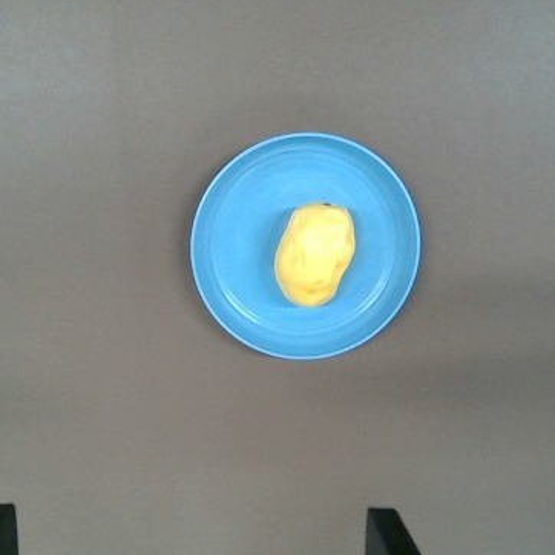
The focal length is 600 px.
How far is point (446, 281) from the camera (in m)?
0.54
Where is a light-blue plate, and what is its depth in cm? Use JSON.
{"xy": [233, 255], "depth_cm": 53.1}
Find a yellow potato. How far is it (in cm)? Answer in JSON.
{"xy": [315, 255], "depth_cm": 48.6}
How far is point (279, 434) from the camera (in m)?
0.58
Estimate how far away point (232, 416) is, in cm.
57.3
